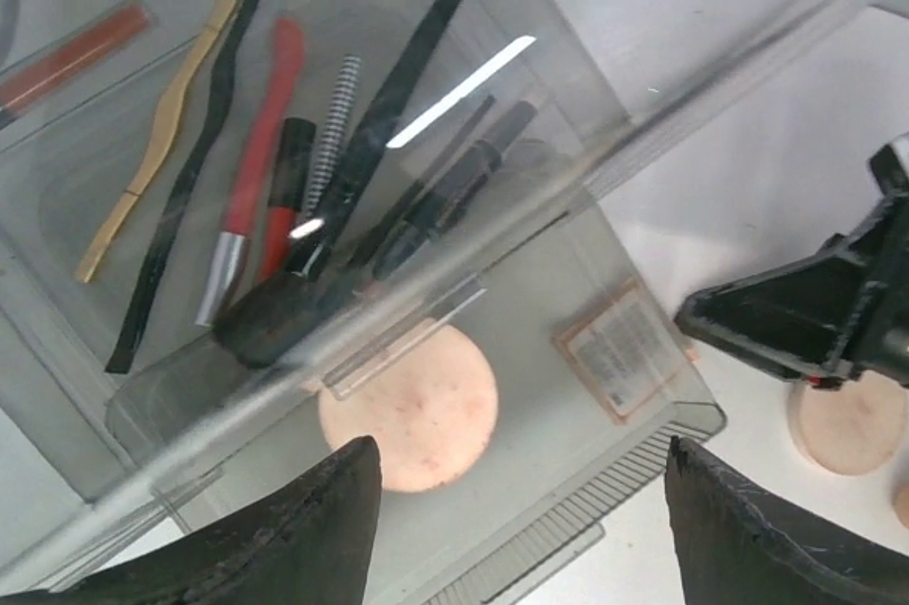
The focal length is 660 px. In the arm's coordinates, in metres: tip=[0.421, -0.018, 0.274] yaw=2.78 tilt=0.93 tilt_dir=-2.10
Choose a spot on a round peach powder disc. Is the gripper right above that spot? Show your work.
Round peach powder disc: at (423, 407)
Going straight down, the gripper lands at: (440, 417)
Offset right in the picture ~ -0.009 m
Offset up in the picture ~ 0.005 m
Picture right, in the arm's axes = (cos(yaw), sin(yaw)) = (cos(2.78), sin(2.78)) = (-0.935, 0.354)
Picture up, in the arm's axes = (-sin(yaw), cos(yaw)) = (-0.354, -0.935)
Move = offset right * picture right + offset up * picture up = -0.009 * (-0.935, 0.354) + 0.005 * (-0.354, -0.935) = (0.007, -0.008) m
Target = tip + move = (0.421, -0.018) + (0.007, -0.008) = (0.428, -0.026) m
Length of the move = sqrt(0.007**2 + (-0.008)**2) = 0.011 m
Lined up (within 0.02 m)? 0.011 < 0.02, so yes
